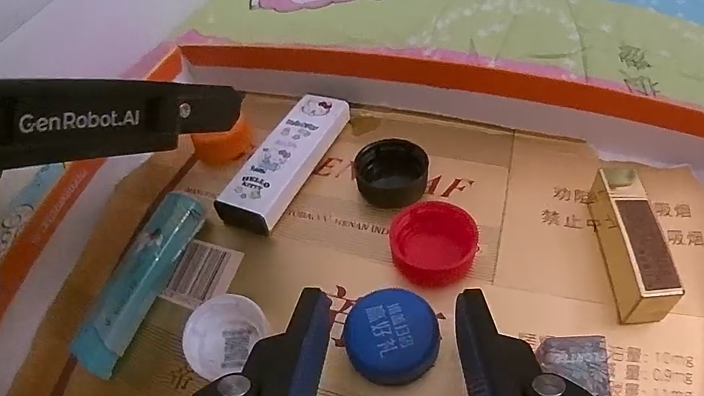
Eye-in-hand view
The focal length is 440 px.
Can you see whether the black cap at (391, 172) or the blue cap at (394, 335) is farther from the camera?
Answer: The black cap is deeper.
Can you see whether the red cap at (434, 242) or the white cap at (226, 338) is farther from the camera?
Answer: The red cap is deeper.
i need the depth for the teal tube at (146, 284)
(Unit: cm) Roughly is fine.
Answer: It's roughly 14 centimetres from the lens.
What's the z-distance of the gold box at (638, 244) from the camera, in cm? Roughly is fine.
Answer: The gold box at (638, 244) sits about 14 centimetres away.
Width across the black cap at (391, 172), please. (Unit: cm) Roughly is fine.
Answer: Roughly 3 centimetres.
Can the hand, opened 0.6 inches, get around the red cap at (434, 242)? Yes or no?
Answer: No
